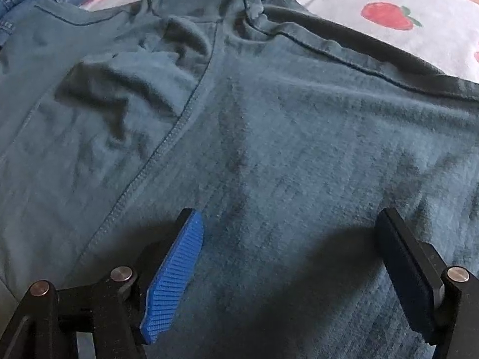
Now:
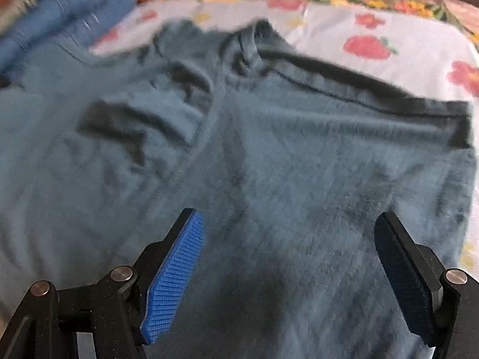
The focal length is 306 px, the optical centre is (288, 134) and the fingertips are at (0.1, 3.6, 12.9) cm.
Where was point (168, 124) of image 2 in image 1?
[154, 91]
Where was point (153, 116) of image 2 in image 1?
[137, 80]
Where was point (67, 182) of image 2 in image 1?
[40, 157]
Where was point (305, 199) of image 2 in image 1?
[319, 192]
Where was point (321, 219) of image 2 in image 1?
[337, 220]
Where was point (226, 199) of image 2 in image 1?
[220, 187]
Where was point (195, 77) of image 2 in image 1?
[190, 36]
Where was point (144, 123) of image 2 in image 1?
[126, 88]
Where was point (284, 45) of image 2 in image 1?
[295, 6]
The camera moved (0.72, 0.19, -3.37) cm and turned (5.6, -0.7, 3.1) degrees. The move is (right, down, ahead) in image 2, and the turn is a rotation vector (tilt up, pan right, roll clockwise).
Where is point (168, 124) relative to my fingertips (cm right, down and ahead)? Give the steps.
Same point in image 1: (154, 91)
Lens distortion: too large to triangulate
Estimated depth ≈ 19.6 cm
Right of the camera ≈ -8.1 cm
Down from the camera ≈ -0.7 cm
From the fingertips = (right, down, depth) − fingertips = (-8.1, -0.7, 19.6) − (0.1, 3.6, 12.9) = (-8.2, -4.3, 6.7) cm
If I closed now, would that point be between the fingertips? no
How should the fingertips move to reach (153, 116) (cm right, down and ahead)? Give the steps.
Same point in image 1: (137, 80)
Lens distortion: too large to triangulate
Estimated depth ≈ 19.6 cm
Right of the camera ≈ -9.3 cm
Down from the camera ≈ -1.2 cm
From the fingertips = (right, down, depth) − fingertips = (-9.3, -1.2, 19.6) − (0.1, 3.6, 12.9) = (-9.4, -4.8, 6.7) cm
If I closed now, would that point be between the fingertips? no
